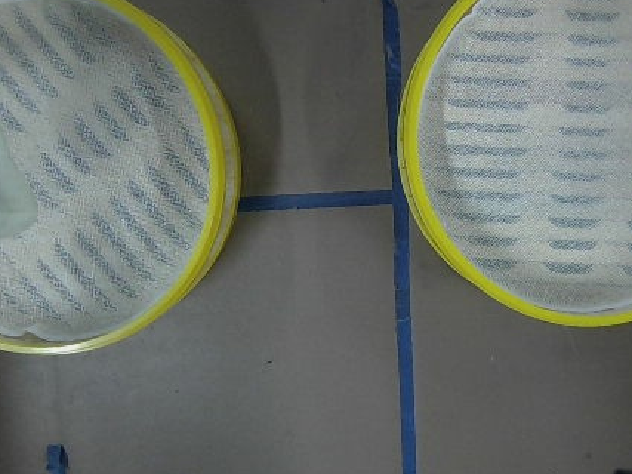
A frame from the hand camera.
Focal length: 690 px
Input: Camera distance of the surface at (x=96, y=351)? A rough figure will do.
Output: 0.48 metres
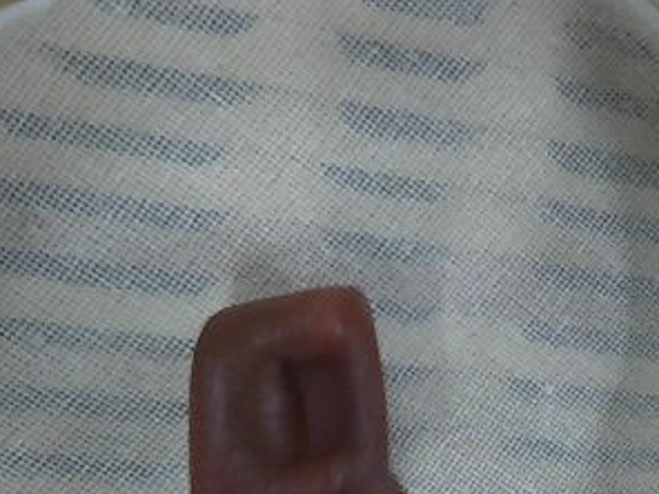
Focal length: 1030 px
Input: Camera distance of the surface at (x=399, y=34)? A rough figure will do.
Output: 0.22 metres
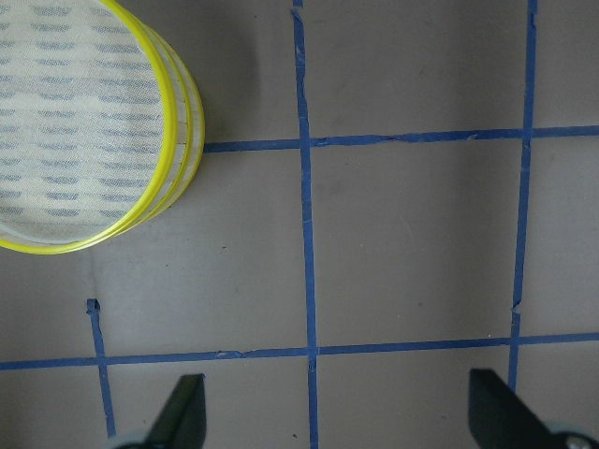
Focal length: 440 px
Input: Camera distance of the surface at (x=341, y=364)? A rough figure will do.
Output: 0.51 metres
